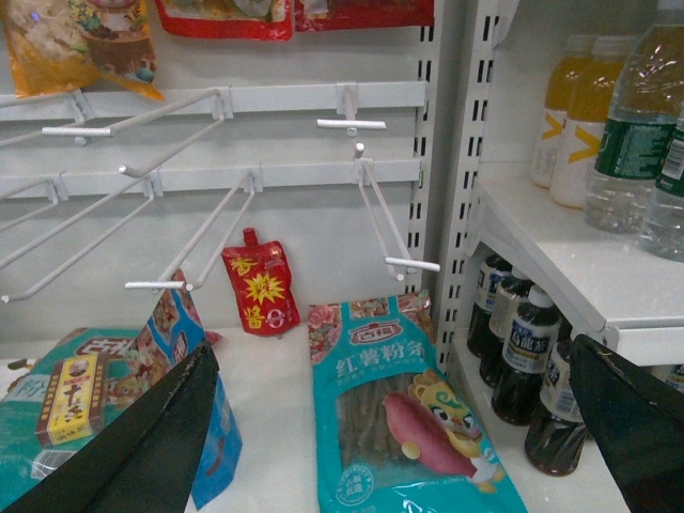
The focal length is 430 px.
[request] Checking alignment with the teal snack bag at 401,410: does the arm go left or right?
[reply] right
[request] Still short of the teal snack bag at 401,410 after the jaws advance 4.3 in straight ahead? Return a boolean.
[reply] true
